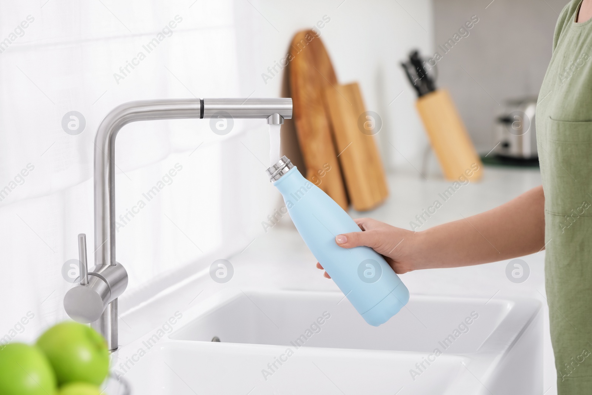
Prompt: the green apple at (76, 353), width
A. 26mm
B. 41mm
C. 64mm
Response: C

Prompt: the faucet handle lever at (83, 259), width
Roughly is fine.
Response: 9mm.

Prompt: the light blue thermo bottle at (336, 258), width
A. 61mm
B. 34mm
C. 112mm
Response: A

